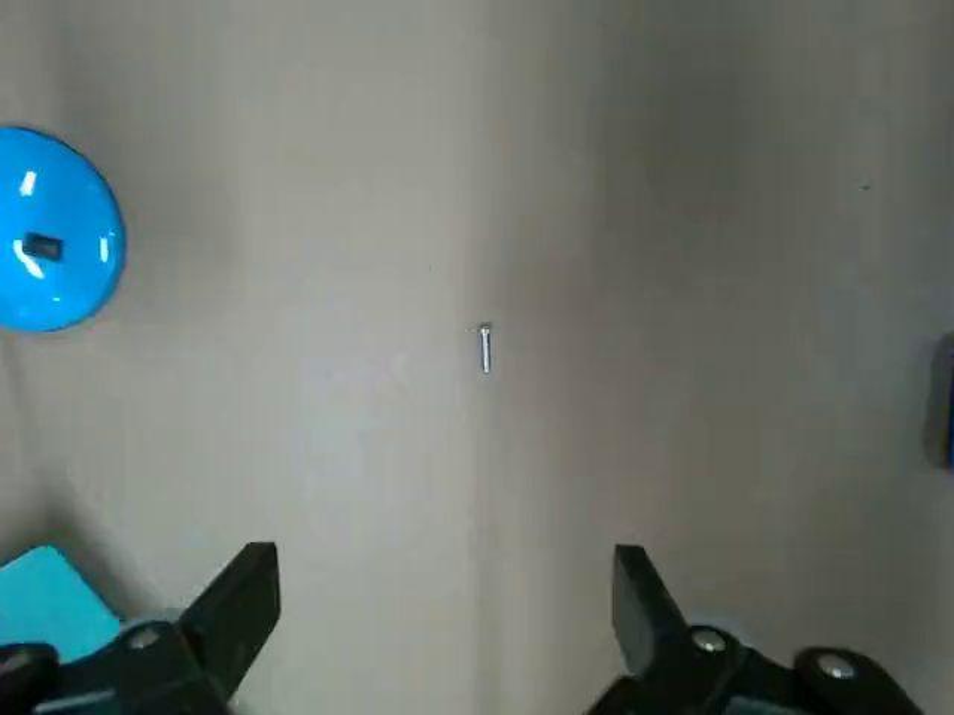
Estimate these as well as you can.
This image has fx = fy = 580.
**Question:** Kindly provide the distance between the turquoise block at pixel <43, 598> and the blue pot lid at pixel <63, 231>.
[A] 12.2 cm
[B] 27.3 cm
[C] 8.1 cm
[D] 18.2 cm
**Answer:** B

